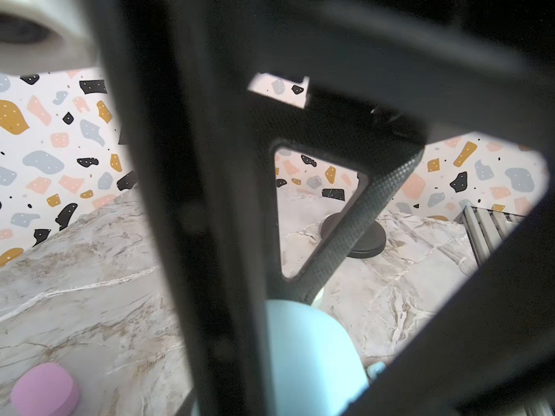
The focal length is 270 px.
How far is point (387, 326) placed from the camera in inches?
13.33

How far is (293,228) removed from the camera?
51.0 cm

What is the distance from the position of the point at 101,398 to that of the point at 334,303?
283 millimetres

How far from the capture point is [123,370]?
288mm

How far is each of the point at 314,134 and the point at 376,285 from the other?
358 mm

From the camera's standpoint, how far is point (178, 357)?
303 millimetres

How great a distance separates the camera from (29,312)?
34.8cm

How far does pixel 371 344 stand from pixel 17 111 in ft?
2.011

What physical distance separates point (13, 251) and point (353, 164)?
60.1 cm

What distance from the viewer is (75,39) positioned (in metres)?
0.071

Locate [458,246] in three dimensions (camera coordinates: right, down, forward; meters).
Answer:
(0.324, 0.066, 0.476)

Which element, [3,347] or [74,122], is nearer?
[3,347]

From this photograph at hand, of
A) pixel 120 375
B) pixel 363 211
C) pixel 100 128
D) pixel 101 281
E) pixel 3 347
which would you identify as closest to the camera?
pixel 363 211

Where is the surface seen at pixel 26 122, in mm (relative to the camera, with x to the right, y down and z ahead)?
(-407, -129, 447)

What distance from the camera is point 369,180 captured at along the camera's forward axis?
0.097m

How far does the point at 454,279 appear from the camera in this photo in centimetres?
40.7

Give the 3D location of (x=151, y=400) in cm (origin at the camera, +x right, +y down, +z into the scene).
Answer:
(-12.7, 18.3, 26.5)

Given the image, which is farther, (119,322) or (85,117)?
(85,117)

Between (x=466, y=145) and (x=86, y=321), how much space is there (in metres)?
0.700

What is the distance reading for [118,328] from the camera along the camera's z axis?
1.086 ft

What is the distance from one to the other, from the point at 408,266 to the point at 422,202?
0.245 meters

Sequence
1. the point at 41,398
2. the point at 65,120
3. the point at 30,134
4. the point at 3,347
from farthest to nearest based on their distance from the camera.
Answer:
the point at 65,120
the point at 30,134
the point at 3,347
the point at 41,398

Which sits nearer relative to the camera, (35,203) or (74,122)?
(35,203)
